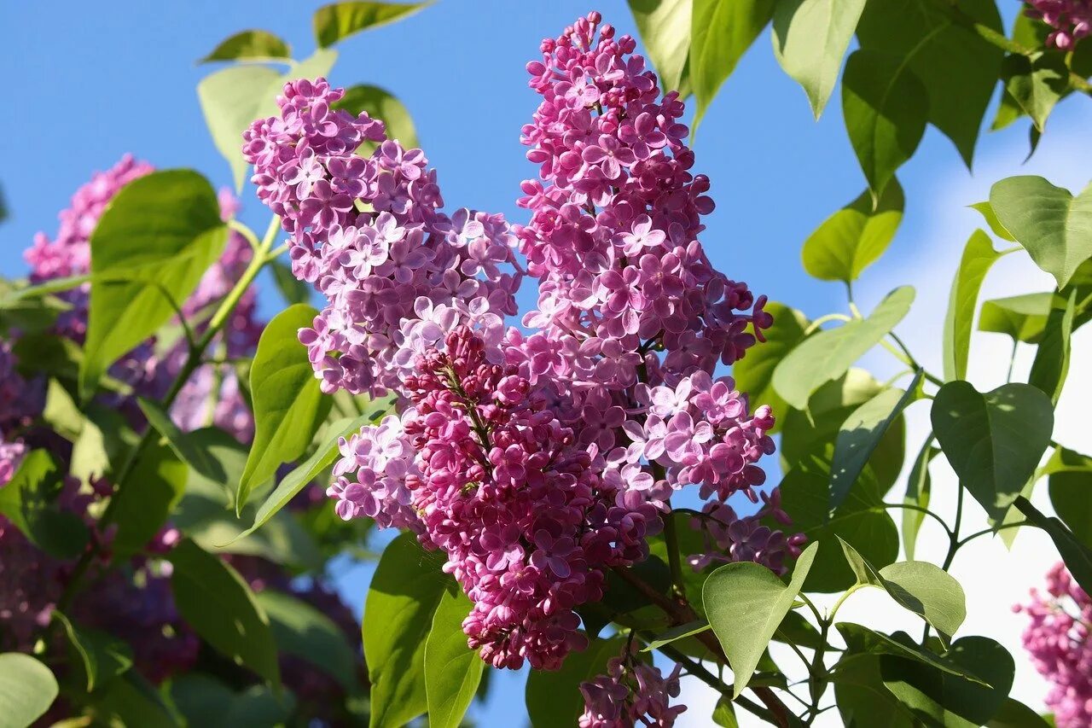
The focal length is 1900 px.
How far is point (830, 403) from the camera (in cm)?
54.6
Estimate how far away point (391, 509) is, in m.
0.38
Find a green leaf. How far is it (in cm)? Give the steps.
Location: (148, 261)
Endpoints: (80, 390), (194, 171)
Size in pixels = √((194 - 80)² + (390 - 171)²) = 247 px
True size ≈ 8.0 cm
Distance = focal length × true size / size in pixels = 1900 × 8.0 / 247 = 61.5 cm
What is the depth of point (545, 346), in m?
0.37
